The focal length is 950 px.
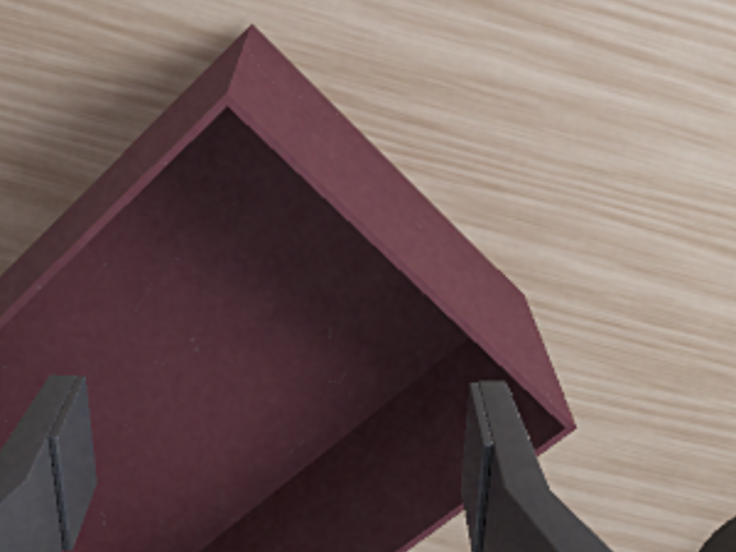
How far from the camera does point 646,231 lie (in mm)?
369

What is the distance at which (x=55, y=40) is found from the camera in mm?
326

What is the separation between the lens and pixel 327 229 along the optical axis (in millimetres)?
360

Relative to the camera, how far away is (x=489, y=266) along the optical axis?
14.32 inches

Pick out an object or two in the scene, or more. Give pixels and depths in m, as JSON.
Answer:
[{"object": "bin", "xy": [209, 386], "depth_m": 0.390}]

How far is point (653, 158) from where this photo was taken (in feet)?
1.164

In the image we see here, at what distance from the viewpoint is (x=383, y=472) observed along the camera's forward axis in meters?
0.362

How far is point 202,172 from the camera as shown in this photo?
0.348m
